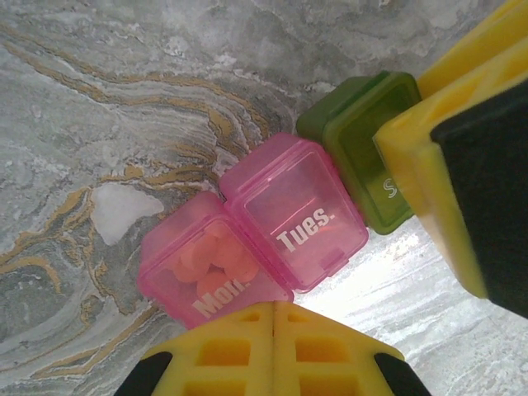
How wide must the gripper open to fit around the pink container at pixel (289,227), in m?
0.055 m

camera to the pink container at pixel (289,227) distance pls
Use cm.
8.5 cm

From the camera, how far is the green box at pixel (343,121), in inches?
3.2 in

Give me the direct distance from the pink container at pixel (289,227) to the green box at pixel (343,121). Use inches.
1.2 in

